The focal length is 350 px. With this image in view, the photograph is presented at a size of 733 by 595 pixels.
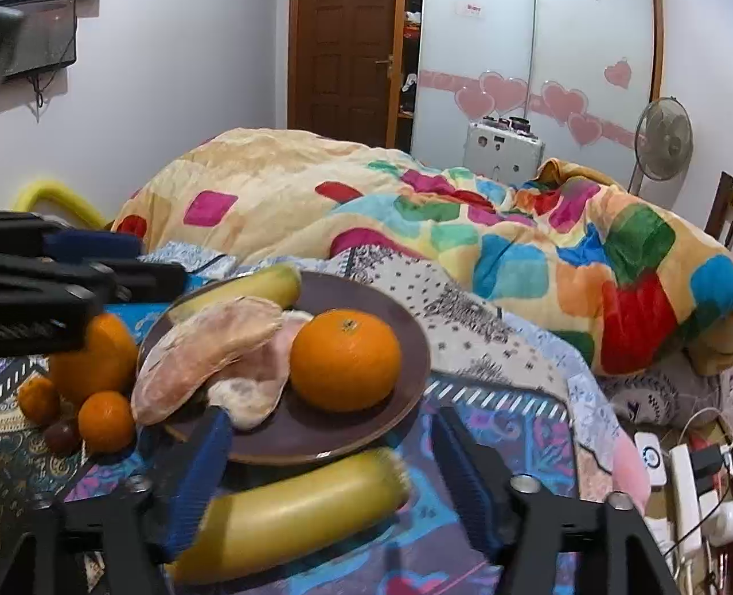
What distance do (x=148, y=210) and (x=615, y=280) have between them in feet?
2.837

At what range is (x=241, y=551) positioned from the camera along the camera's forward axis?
4.09 inches

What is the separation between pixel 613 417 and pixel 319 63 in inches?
107.72

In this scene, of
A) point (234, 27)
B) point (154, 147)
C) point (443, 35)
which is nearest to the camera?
point (154, 147)

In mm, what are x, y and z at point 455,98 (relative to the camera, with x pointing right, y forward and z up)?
(509, 1695, 1098)

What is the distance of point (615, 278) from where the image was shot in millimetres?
479

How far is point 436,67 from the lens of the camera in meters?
1.634

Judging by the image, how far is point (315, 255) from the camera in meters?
0.454

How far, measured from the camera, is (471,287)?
473 millimetres

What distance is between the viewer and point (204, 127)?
171.7cm

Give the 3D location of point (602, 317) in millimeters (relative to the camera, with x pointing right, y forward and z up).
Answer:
(338, 424, -20)

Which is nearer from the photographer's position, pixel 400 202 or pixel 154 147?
pixel 400 202

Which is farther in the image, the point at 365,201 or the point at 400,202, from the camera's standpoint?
the point at 400,202

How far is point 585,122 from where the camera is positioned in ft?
4.976

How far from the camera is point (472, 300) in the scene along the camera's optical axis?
339 millimetres

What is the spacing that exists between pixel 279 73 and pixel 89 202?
1896 millimetres

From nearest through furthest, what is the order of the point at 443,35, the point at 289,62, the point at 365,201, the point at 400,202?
the point at 365,201, the point at 400,202, the point at 443,35, the point at 289,62

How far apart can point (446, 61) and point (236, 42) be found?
1.288 meters

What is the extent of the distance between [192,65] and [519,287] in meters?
1.929

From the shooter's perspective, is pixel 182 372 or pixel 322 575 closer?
pixel 322 575

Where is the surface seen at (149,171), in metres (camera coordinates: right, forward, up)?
(-1.011, 1.394, 0.630)

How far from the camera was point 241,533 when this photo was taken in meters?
0.109

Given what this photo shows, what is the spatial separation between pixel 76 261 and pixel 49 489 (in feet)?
0.437
